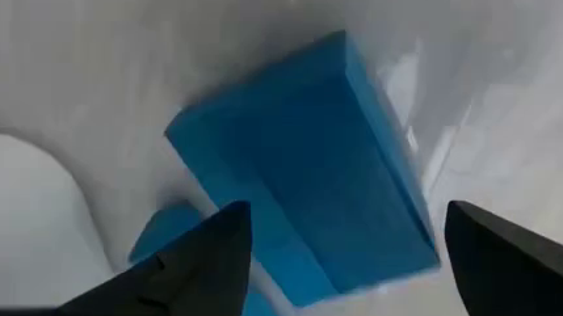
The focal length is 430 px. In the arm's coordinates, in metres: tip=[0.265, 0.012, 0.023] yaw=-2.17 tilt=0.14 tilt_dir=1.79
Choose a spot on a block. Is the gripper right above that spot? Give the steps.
Block: at (303, 172)
Spot straight below the gripper: (345, 217)
Error right in the picture ≈ -0.011 m
Error up in the picture ≈ 0.013 m
Picture right, in the arm's axes = (cos(yaw), sin(yaw)) = (cos(-2.17), sin(-2.17)) = (-0.564, -0.826)
Picture up, in the arm's axes = (-sin(yaw), cos(yaw)) = (0.826, -0.564)
Move = error right × picture right + error up × picture up = -0.011 × (-0.564, -0.826) + 0.013 × (0.826, -0.564) = (0.017, 0.002) m
Target = tip + move = (0.265, 0.012) + (0.017, 0.002) = (0.282, 0.014) m
Distance to move = √(0.017² + 0.002²) = 0.017 m
Lined up (within 0.02 m)? 0.017 < 0.02, so yes
